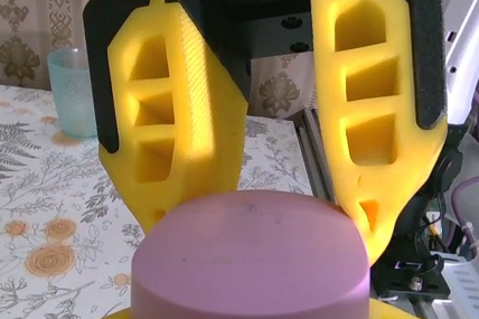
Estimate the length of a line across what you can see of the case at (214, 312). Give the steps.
Physical size ~ 3.7 cm
Opposite edges: (132, 312), (368, 312)
Apparent size = 368 - 132 = 236 px
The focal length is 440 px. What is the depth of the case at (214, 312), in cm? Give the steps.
Depth = focal length * physical size / apparent size = 440 * 3.7 / 236 = 6.9 cm
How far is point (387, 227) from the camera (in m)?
0.095
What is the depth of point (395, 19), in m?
0.087
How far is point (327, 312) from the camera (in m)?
0.061
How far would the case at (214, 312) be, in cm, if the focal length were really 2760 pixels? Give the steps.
Depth = focal length * physical size / apparent size = 2760 * 3.7 / 236 = 43.3 cm
